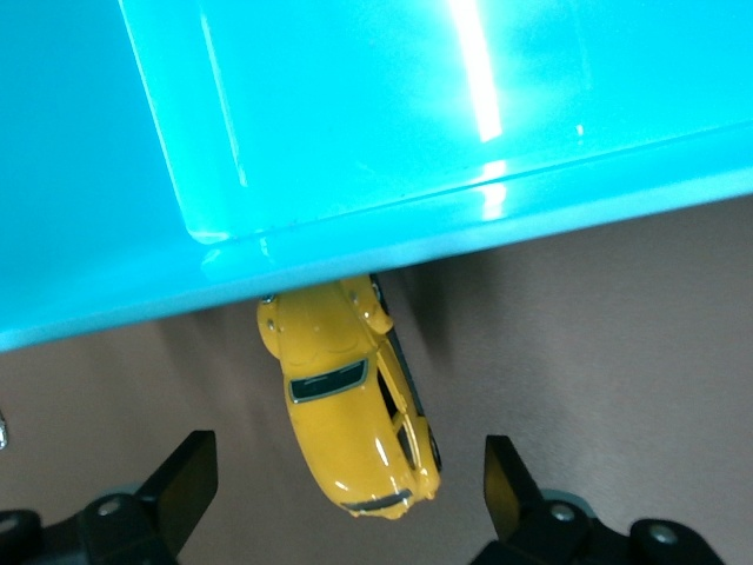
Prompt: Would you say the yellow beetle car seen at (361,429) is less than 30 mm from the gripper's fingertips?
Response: Yes

